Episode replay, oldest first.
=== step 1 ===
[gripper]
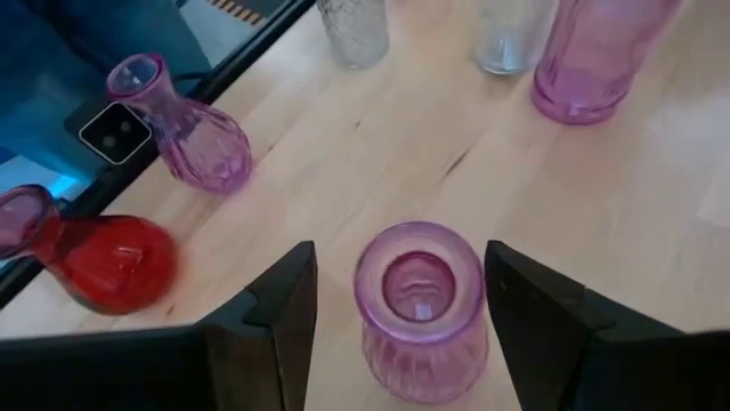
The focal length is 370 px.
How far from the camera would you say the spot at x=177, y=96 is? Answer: approximately 23.5 cm
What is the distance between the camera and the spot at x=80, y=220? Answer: approximately 22.3 cm
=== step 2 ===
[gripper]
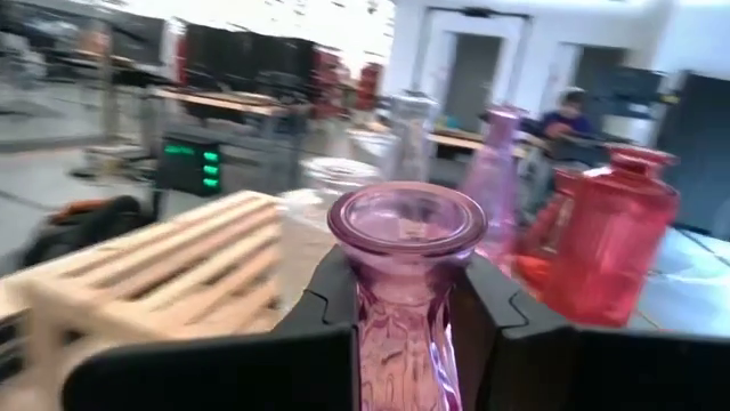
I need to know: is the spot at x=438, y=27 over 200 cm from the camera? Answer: yes
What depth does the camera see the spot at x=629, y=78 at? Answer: approximately 304.0 cm
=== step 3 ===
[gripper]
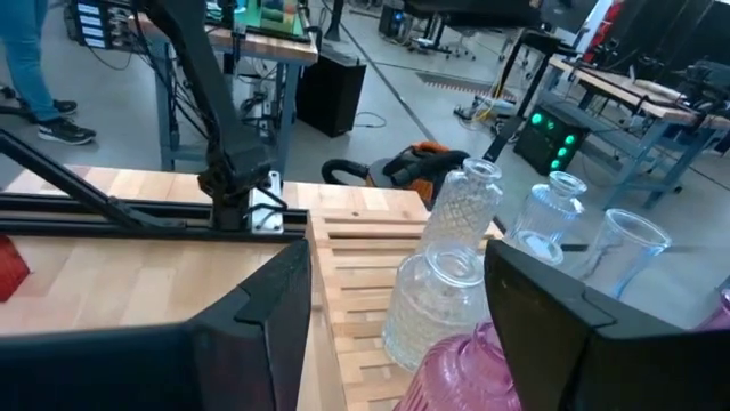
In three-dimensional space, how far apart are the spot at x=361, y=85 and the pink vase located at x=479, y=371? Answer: approximately 281.9 cm
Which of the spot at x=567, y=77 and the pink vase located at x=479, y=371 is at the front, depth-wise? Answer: the pink vase located at x=479, y=371
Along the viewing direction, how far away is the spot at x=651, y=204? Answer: approximately 324.5 cm
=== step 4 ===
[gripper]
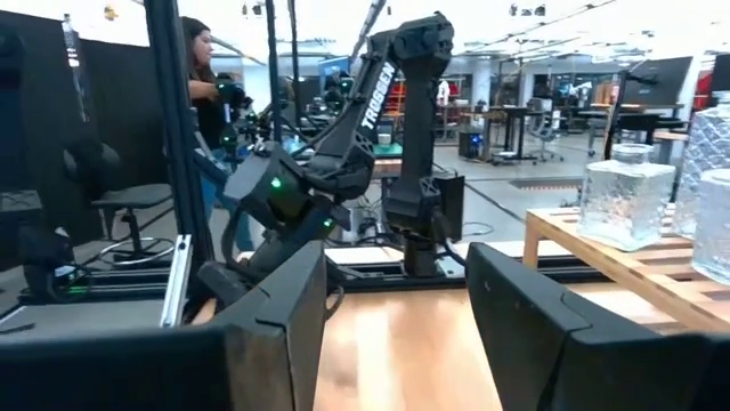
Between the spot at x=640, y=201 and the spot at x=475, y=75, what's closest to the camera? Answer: the spot at x=640, y=201
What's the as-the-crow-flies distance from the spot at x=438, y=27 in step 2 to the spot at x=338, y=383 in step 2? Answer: approximately 413.5 cm
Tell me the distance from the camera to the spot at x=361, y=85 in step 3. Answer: approximately 283.1 cm
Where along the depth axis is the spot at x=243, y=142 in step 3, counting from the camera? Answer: approximately 53.4 cm
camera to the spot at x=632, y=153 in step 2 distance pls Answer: approximately 22.7 cm
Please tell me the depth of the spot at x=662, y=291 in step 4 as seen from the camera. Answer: approximately 26.3 cm
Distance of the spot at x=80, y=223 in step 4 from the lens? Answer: approximately 278.1 cm
